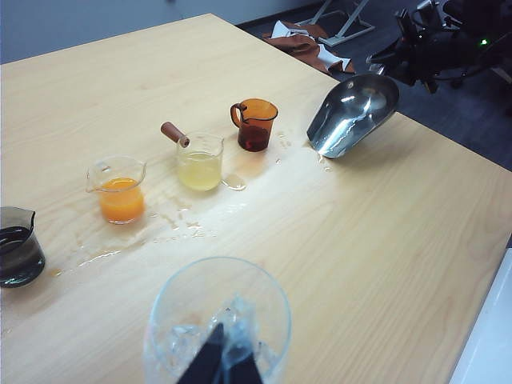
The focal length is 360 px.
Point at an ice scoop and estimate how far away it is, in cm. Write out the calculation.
Pixel: (354, 114)
Endpoints: (309, 143), (391, 80)
Apparent size = sqrt((391 - 309)^2 + (143 - 80)^2) = 103 px
Real size ≈ 17.2 cm
Depth = focal length * real size / apparent size = 360 * 17.2 / 103 = 60.1 cm
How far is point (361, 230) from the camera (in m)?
0.49
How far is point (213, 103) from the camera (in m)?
0.65
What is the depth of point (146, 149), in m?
0.54
